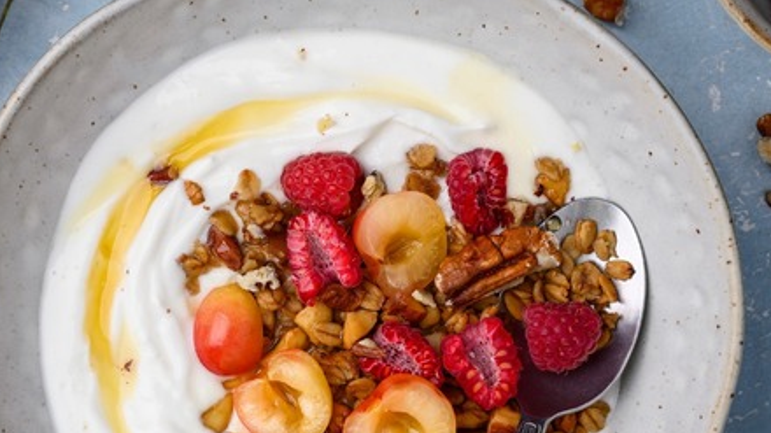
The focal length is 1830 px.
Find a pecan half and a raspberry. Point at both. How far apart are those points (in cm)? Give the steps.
Pecan half: at (495, 263), depth ≈ 49.8 cm
Raspberry: at (484, 362), depth ≈ 49.6 cm
Offset in the image plane ≈ 2.7 cm
Depth offset = 49.8 - 49.6 = 0.2 cm
Straight-line distance = √(offset in the image plane² + depth offset²) = √(2.7² + 0.2²) = 2.7 cm
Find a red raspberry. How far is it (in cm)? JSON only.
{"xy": [321, 255], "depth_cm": 50.2}
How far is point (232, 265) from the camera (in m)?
0.508
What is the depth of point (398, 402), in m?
0.489
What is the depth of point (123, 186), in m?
0.511
